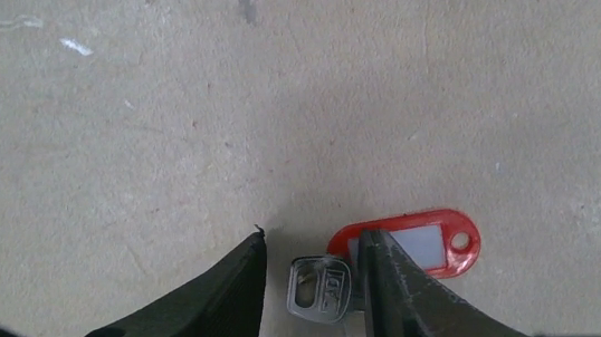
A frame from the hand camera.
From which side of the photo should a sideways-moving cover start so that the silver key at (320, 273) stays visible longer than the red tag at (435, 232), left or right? right
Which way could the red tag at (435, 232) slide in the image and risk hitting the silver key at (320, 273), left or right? left
